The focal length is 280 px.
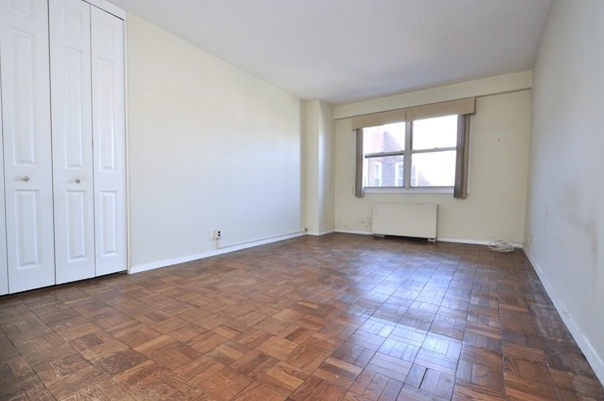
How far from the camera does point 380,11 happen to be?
266 centimetres

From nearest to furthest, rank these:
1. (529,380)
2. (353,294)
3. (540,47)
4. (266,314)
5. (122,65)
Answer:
1. (529,380)
2. (266,314)
3. (353,294)
4. (122,65)
5. (540,47)

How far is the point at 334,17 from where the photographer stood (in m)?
2.75

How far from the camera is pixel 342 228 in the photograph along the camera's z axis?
5.77 metres

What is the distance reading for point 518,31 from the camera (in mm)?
3020

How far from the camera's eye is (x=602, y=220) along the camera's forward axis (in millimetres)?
1348

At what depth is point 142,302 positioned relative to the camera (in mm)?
2028

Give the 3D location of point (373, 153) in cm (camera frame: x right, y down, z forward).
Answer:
(136, -90, 543)

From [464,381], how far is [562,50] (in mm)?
2544

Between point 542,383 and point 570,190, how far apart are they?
1.30m

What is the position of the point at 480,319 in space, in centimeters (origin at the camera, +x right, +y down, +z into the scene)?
(114, 76, 183)

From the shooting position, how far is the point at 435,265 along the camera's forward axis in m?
3.17

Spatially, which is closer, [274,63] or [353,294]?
[353,294]

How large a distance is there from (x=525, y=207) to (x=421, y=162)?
1.60 meters

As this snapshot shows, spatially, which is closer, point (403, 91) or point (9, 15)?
point (9, 15)

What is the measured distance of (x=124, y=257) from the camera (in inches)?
107

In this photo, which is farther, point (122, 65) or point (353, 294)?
point (122, 65)

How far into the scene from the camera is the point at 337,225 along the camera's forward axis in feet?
19.1

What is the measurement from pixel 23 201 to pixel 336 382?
8.46 feet

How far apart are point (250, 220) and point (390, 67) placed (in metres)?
2.91

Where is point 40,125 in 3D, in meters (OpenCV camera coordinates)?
(-2.06, -0.59, 2.18)

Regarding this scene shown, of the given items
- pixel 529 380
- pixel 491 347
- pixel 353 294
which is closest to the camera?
pixel 529 380

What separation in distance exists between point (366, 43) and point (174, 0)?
2.02 meters
